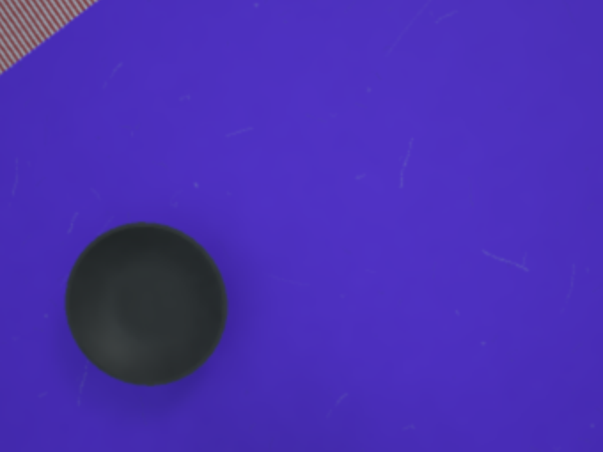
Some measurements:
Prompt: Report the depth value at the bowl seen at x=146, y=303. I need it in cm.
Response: 35.9

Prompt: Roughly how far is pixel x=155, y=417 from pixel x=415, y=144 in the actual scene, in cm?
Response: 25.8

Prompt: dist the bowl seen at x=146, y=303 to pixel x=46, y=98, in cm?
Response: 15.4

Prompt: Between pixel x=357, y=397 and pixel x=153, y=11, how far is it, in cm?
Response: 29.2

